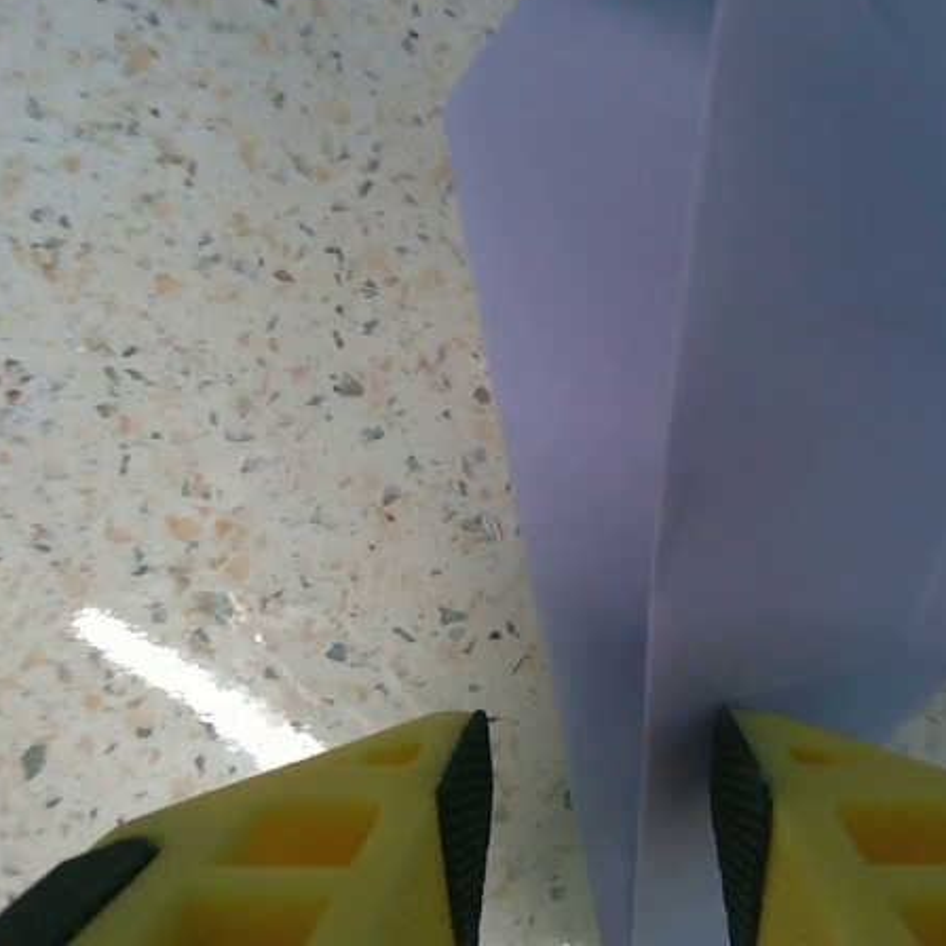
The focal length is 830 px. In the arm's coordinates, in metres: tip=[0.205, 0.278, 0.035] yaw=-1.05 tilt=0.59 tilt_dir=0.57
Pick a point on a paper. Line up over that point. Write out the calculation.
Paper: pixel (860, 355)
Going straight down, the gripper lands at: (608, 711)
Offset right in the picture ≈ 0.038 m
Offset up in the picture ≈ 0.051 m
Picture right, in the arm's axes = (cos(yaw), sin(yaw)) = (cos(-1.05), sin(-1.05)) = (0.498, -0.867)
Picture up, in the arm's axes = (-sin(yaw), cos(yaw)) = (0.867, 0.498)
Move = offset right × picture right + offset up × picture up = 0.038 × (0.498, -0.867) + 0.051 × (0.867, 0.498) = (0.063, -0.008) m
Target = tip + move = (0.205, 0.278) + (0.063, -0.008) = (0.268, 0.270) m
Distance to move = √(0.063² + (-0.008)²) = 0.064 m
Lined up before the move (within 0.02 m)? 0.064 ≥ 0.02, so no
